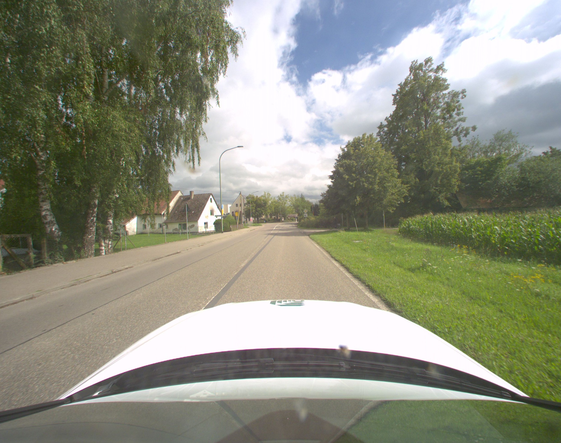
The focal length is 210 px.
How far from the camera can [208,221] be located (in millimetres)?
39233

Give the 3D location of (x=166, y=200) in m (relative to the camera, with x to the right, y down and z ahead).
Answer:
(-8.26, -1.34, 14.65)

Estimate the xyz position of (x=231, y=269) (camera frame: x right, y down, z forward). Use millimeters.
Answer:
(-1667, 1555, 6674)

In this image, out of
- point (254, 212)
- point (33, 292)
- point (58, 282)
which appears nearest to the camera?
point (33, 292)

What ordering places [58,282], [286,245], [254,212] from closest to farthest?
[58,282], [286,245], [254,212]

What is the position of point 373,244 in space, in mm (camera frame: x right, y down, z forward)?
(4614, 1244, 10885)

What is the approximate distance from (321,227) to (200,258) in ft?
91.8

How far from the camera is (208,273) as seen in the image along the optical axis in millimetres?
6255

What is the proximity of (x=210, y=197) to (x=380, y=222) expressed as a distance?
30.2m

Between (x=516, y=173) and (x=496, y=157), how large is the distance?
3162 mm

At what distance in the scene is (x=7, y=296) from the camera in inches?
173

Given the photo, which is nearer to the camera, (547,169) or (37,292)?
(37,292)

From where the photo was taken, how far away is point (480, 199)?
89.8ft

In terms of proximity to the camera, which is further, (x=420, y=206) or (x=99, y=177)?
(x=420, y=206)

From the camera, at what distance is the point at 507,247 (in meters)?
8.01

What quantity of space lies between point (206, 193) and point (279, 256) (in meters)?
35.9

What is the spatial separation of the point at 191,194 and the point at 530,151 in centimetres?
5514

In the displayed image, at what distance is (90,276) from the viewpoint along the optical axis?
588cm

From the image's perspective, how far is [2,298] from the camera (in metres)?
4.31

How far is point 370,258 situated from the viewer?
25.2 feet

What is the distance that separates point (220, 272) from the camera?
20.5 ft

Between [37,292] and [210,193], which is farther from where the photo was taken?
[210,193]

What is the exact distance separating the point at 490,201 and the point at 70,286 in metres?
38.3
